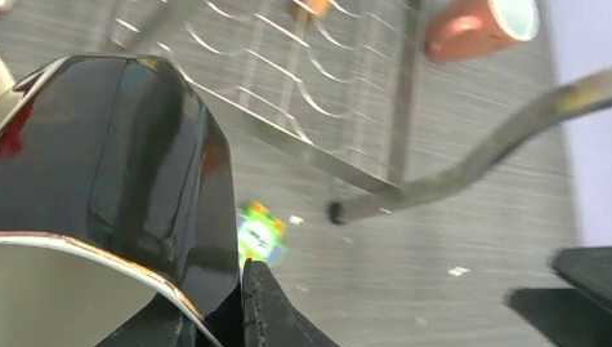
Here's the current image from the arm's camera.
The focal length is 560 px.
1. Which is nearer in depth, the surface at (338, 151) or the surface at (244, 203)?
the surface at (244, 203)
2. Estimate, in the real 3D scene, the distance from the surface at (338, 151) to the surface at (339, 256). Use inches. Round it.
4 inches
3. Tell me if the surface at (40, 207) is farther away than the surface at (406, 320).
no
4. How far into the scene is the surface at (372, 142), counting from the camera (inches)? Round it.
24 inches
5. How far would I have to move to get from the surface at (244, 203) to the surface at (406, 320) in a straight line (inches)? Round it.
9 inches
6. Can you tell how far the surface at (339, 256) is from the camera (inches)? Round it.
21 inches
